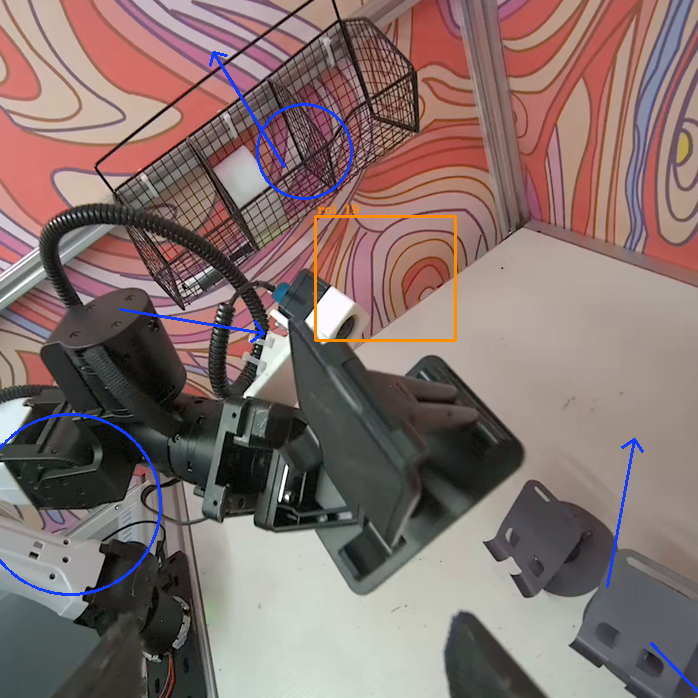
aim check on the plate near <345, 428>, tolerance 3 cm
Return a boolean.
True
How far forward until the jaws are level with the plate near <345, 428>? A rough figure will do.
Roughly 8 cm
